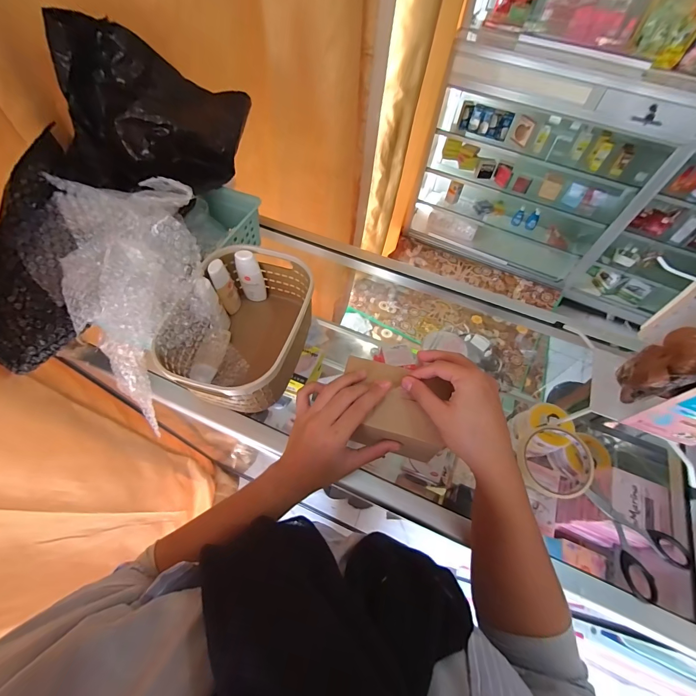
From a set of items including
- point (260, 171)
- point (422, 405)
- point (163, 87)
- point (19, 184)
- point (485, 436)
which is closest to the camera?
point (485, 436)

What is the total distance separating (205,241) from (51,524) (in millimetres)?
546

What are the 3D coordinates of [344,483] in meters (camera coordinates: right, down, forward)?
(-0.005, 0.167, 0.408)

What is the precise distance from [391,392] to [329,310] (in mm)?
1058

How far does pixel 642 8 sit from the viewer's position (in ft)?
3.764

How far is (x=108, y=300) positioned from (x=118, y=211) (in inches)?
5.05

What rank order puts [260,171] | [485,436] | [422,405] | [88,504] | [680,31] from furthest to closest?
[680,31], [260,171], [88,504], [422,405], [485,436]

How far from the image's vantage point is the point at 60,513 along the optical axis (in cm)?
56.6

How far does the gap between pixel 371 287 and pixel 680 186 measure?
1351 millimetres

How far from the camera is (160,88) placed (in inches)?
18.51

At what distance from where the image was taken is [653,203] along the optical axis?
4.611ft

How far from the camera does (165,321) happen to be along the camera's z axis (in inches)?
15.75

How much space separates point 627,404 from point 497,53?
1631 mm

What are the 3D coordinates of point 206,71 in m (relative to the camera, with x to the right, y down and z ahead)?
(-0.258, -0.502, 0.598)

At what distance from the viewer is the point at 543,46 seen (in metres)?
1.248

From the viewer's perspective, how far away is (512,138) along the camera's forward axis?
1.468 m

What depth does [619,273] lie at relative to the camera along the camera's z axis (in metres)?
1.655

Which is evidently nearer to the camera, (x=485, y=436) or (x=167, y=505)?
(x=485, y=436)

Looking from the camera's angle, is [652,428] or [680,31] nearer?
[652,428]

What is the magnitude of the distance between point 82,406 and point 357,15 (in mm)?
892

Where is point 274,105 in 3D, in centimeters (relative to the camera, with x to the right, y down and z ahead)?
(-16.1, -53.2, 72.2)

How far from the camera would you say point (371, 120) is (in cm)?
84.0

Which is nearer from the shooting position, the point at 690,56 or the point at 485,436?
the point at 485,436
